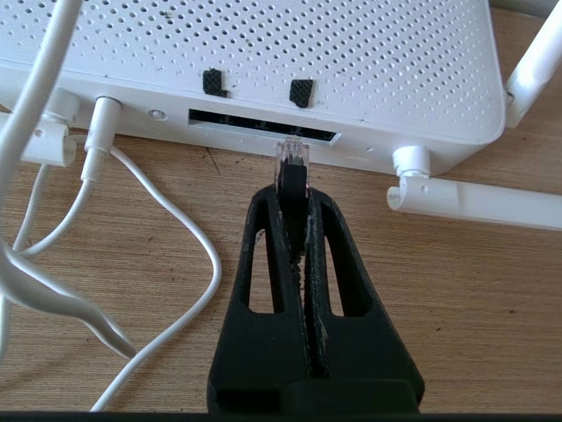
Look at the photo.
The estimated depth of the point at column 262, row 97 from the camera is 12.8 centimeters.
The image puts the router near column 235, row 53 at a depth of 13.0 centimeters.
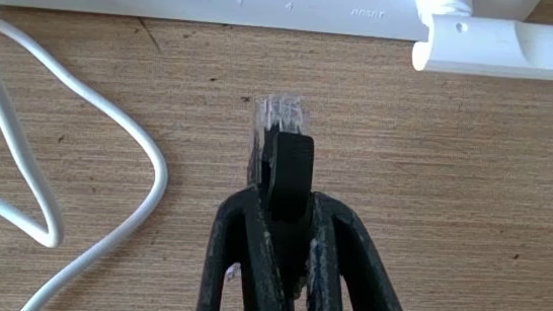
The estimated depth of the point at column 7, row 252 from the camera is 14.7 centimeters.
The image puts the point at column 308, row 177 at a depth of 11.7 centimeters.
